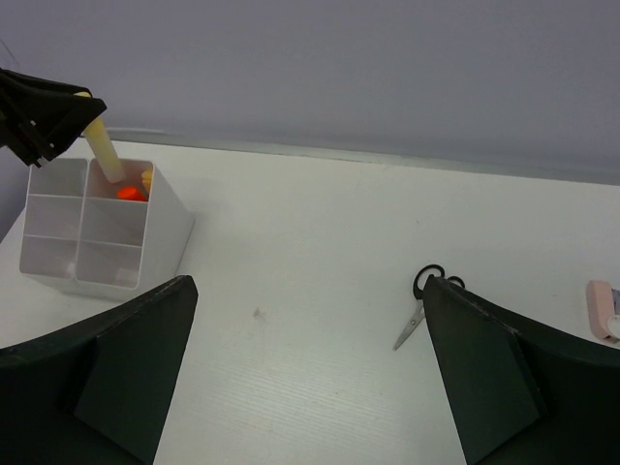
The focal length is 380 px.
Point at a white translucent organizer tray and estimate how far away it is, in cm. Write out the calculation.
Location: (91, 242)
Endpoints: (25, 218), (188, 236)
Size in the image = sqrt((188 - 25)^2 + (236 - 218)^2) = 164 px
Actual size: about 21.5 cm
Distance = focal length * actual size / size in the image = 380 * 21.5 / 164 = 49.8 cm
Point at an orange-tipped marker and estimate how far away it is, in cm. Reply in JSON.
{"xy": [130, 193], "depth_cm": 48.2}
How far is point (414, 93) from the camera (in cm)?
48.5
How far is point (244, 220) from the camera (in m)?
0.564
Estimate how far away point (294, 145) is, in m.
0.624
